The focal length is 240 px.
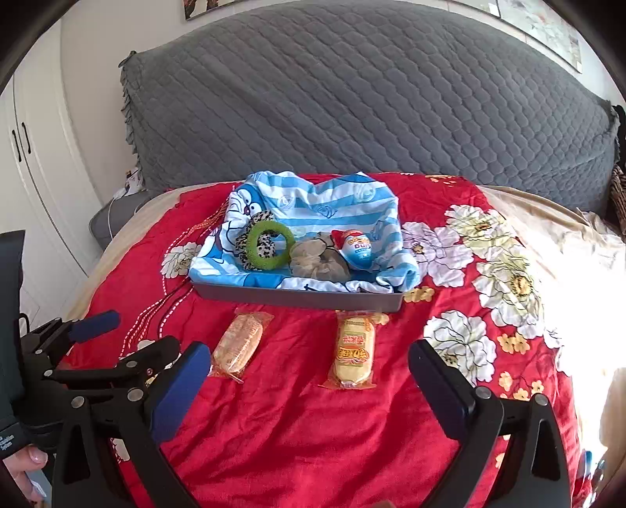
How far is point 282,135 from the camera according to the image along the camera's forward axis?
59.6cm

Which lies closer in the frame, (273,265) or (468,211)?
(273,265)

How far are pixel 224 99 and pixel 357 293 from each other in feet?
2.183

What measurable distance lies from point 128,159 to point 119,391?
1.438 meters

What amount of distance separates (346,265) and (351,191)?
5.89 inches

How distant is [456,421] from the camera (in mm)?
61

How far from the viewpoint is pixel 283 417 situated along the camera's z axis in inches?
8.75

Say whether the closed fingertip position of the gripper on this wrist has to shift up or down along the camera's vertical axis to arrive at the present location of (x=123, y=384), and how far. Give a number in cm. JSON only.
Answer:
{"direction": "down", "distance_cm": 2.1}

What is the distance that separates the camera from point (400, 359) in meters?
0.241

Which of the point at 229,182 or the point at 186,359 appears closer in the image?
the point at 186,359

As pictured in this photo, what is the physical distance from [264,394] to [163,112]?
848 millimetres

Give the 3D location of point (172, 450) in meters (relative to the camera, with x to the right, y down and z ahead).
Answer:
(-0.162, 0.208, 0.188)

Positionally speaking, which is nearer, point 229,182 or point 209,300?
point 209,300

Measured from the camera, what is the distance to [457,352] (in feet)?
0.748

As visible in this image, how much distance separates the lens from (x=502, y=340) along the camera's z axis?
0.717 ft

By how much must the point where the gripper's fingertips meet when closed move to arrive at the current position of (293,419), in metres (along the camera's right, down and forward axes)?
(-0.020, 0.117, 0.088)

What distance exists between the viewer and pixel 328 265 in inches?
12.44

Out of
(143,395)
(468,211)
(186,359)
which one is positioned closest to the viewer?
(143,395)

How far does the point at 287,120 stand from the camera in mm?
567

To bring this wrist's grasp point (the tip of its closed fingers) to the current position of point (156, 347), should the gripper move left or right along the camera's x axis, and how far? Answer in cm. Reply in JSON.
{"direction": "left", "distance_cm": 10.2}

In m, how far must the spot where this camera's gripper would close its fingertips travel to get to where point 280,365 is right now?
0.158

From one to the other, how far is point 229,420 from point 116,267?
1.410 ft

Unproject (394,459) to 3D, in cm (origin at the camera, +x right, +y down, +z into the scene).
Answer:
(7.9, 17.5, 16.5)

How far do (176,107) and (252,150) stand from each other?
31.7 centimetres

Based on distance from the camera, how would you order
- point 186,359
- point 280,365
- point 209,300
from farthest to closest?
point 209,300 → point 280,365 → point 186,359

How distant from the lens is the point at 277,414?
0.740 feet

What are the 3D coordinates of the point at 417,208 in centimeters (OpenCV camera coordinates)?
(20.9, -12.8, 42.9)
